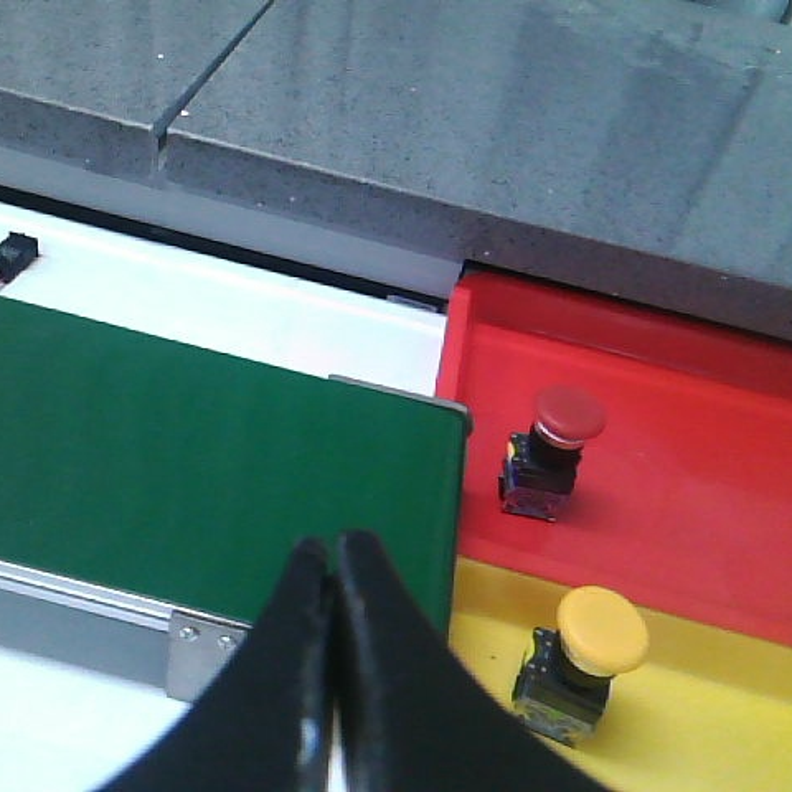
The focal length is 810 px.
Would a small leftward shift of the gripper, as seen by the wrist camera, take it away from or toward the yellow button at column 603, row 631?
Away from.
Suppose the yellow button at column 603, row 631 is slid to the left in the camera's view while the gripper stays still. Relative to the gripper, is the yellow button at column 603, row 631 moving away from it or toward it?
Toward it.
